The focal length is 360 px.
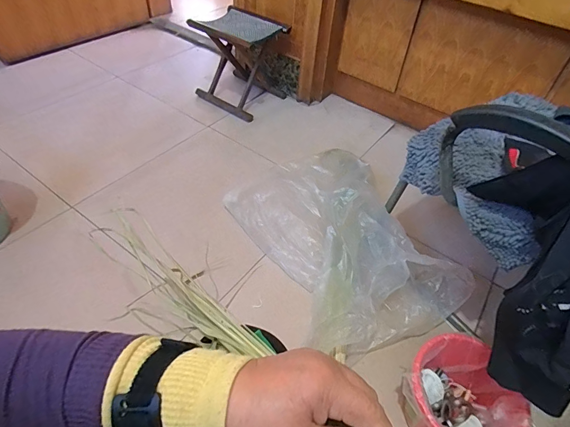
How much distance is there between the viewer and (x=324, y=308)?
89.0cm

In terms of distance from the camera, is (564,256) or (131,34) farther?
(131,34)

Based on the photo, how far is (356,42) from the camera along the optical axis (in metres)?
1.496

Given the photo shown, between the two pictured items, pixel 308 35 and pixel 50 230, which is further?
pixel 308 35

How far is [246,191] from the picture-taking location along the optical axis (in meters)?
1.196

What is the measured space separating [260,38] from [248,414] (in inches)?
58.58

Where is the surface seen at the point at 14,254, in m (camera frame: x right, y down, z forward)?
(-0.775, 0.116, 1.079)

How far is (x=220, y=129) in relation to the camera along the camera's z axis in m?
1.562

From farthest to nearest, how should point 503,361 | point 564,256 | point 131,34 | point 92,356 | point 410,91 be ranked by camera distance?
point 131,34 → point 410,91 → point 503,361 → point 564,256 → point 92,356

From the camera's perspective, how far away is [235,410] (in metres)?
0.232

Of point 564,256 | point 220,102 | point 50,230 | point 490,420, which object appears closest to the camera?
point 564,256

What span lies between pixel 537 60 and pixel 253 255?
1129 mm

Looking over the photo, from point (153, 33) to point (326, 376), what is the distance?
2365 millimetres

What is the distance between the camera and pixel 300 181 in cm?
120.5

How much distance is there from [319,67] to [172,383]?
1557mm

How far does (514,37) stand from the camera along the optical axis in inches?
44.82

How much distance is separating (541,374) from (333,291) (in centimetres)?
45.6

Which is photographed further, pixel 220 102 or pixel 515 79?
pixel 220 102

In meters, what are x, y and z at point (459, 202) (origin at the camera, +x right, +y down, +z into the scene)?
(0.352, -0.022, 0.713)

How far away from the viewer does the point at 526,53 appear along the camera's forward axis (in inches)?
45.27

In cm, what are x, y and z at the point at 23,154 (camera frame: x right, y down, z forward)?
(-99.1, -22.7, 141.3)

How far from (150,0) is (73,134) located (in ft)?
3.972

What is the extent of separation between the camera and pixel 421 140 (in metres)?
0.825
